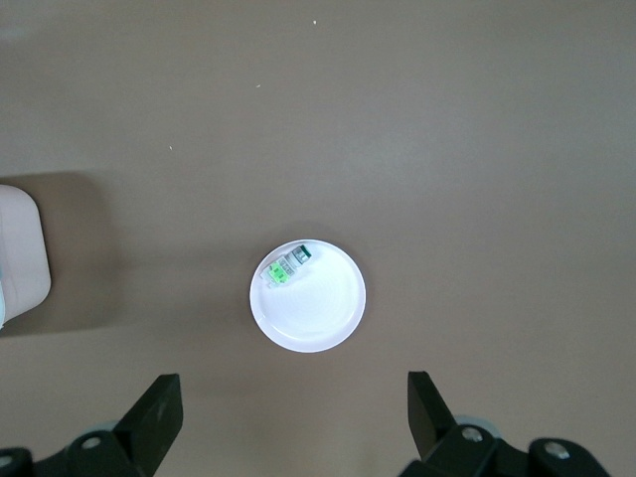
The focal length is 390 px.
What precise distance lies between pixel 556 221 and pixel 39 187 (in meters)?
0.830

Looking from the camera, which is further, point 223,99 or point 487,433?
point 223,99

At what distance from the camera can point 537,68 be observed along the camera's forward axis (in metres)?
0.589

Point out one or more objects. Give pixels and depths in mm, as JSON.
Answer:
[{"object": "pink plate", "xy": [324, 313], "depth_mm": 629}]

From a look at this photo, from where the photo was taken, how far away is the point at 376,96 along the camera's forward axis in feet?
1.945

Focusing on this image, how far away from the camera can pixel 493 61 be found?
1.928ft

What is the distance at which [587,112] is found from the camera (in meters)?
0.597

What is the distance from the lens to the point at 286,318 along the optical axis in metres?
0.629

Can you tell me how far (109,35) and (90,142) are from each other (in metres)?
0.165

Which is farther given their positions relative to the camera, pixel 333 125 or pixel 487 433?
pixel 333 125

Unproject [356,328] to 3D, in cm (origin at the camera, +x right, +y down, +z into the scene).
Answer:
(5.9, 14.6, 63.5)

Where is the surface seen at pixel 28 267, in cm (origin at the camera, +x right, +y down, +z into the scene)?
(-42.4, 4.0, 55.3)

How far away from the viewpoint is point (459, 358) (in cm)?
64.2

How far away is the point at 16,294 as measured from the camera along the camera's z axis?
52.2cm

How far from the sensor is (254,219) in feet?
2.011

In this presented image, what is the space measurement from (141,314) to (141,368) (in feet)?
0.305

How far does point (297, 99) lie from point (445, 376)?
512 millimetres
